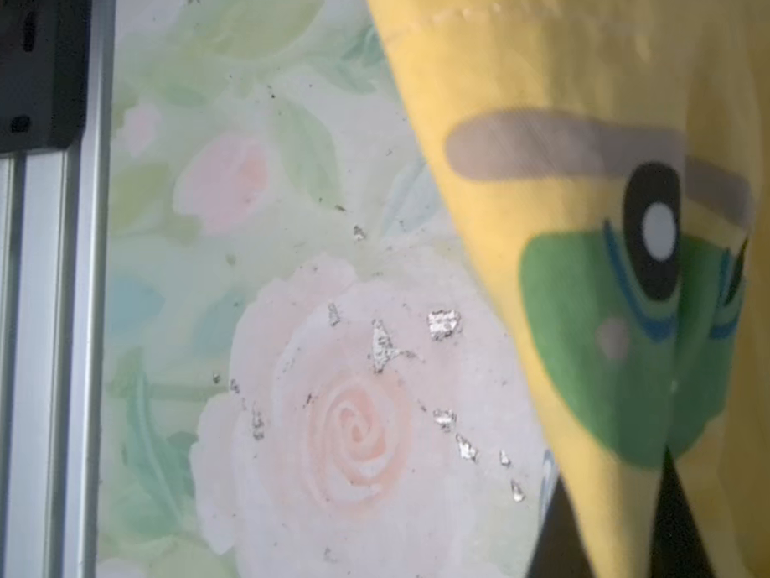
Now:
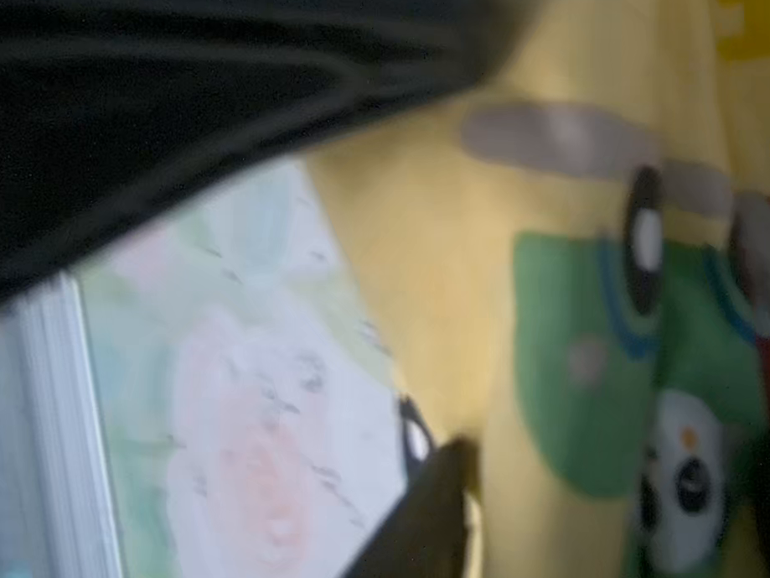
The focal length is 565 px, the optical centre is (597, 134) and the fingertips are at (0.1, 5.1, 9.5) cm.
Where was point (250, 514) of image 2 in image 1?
[325, 456]
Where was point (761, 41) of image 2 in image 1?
out of view
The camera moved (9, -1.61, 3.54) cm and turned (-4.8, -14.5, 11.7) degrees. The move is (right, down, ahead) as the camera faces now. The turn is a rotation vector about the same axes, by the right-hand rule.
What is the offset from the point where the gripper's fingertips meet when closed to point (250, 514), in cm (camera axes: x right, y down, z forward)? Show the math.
In image 1: (325, 456)
Lens distortion: small
Without the rotation = (325, 456) rotated by (4.8, 14.5, -11.7) degrees = (549, 406)
Shift in x = 549 − 250 = 299 px
Pixels from centre = 549 − 597 = -48 px
Depth = (focal length × move right − pixels from centre × move ahead) / shift = (565 × 9 − (-48) × 3.54) / 299 = (5085 − (-169.92)) / 299 = 5254.92 / 299 = 17.6 cm
Right of the camera ≈ -10.9 cm
Down from the camera ≈ 11.0 cm
From the fingertips = (right, down, depth) − fingertips = (-10.9, 11.0, 17.6) − (0.1, 5.1, 9.5) = (-11.0, 5.9, 8.1) cm
Between the fingers? no
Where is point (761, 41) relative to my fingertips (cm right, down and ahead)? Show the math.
In image 1: out of view, so can't triangulate
Depth by eye ≈ 9.2 cm
Right of the camera = (x − centre x) × depth / focal length = (761 − 597) × 9.2 / 565 = 2.7 cm
Down from the camera = (y − centre y) × depth / focal length = (41 − 134) × 9.2 / 565 = -1.5 cm
From the fingertips = (right, down, depth) − fingertips = (2.7, -1.5, 9.2) − (0.1, 5.1, 9.5) = (2.6, -6.6, -0.3) cm
Between the fingers? no
